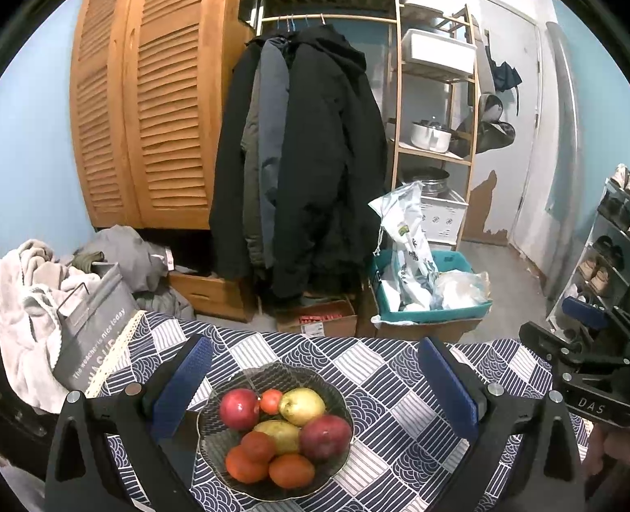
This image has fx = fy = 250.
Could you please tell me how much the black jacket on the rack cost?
Sorry, the photo can't tell me that.
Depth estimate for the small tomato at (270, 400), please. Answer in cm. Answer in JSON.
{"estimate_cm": 35.2}
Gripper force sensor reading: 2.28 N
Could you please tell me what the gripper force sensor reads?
The gripper force sensor reads 2.28 N.
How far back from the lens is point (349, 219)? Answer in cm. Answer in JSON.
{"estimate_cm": 67.7}
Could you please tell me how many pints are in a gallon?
Eight pints.
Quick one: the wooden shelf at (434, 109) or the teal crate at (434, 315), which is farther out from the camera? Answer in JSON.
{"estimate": "wooden shelf"}
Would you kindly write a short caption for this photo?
A bowl of fruit rests on a patterned cloth in a cluttered room.
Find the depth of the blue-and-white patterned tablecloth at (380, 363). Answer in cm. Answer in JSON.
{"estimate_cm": 43.0}
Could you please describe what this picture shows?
Two black grippers with blue pads flank a bowl of mixed fruit on a patterned cloth, with hanging jackets, a louvered wooden cabinet and storage shelves behind.
